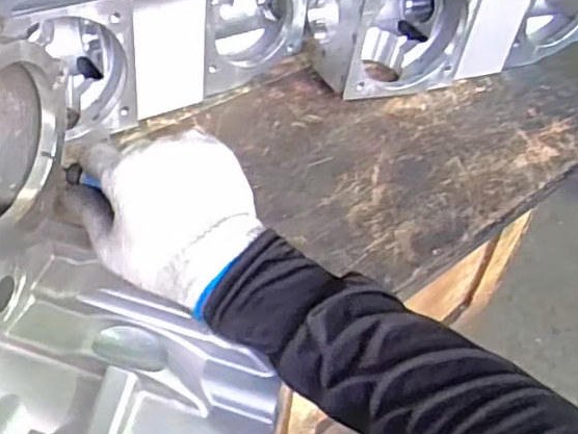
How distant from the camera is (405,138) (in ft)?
2.996

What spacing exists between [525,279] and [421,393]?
1346 mm

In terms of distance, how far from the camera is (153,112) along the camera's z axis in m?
0.863

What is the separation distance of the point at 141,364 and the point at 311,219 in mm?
378

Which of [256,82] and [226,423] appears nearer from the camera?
[226,423]

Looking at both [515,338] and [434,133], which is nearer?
[434,133]

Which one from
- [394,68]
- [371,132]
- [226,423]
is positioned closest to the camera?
[226,423]

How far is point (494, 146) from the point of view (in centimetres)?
93.5

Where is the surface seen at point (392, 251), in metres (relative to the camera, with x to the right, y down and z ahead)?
(0.112, 0.037, 0.737)

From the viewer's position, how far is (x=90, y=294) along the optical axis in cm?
42.0

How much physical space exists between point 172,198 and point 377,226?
424 millimetres

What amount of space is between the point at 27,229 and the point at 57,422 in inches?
4.99

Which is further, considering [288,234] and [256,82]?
[256,82]

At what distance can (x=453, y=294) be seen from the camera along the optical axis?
131.2 cm

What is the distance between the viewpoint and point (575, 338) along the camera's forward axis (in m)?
1.500

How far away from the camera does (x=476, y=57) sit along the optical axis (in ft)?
3.348

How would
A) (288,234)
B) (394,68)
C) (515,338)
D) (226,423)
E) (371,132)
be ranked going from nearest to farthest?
(226,423) → (288,234) → (371,132) → (394,68) → (515,338)

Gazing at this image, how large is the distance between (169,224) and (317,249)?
358mm

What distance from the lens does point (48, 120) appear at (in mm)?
431

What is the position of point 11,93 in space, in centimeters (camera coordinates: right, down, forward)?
(-19.6, -8.7, 43.4)

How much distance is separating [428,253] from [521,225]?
0.625m

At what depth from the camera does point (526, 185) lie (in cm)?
86.9

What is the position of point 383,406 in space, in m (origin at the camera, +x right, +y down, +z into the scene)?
(0.046, 0.094, 0.339)
